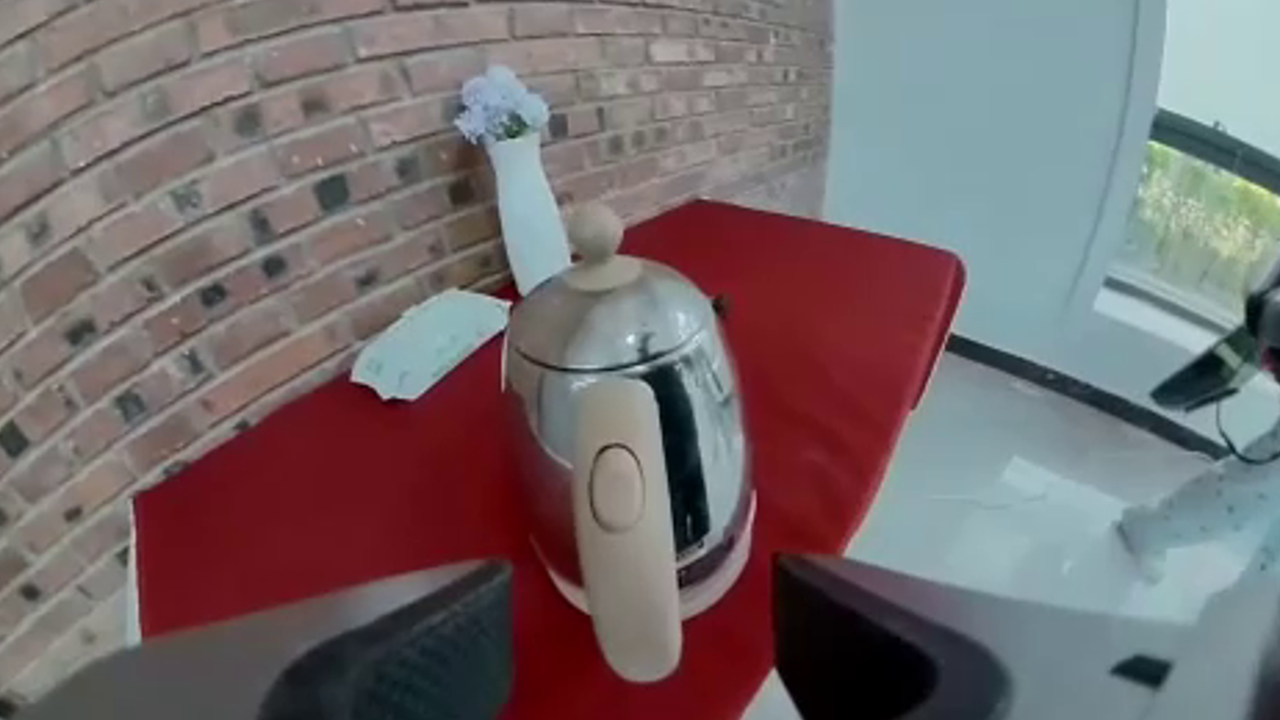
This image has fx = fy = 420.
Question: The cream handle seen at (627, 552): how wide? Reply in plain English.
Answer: roughly 0.032 m

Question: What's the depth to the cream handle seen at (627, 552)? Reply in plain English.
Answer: That's 0.129 m.

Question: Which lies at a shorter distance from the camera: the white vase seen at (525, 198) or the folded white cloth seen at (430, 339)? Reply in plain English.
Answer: The folded white cloth is in front.

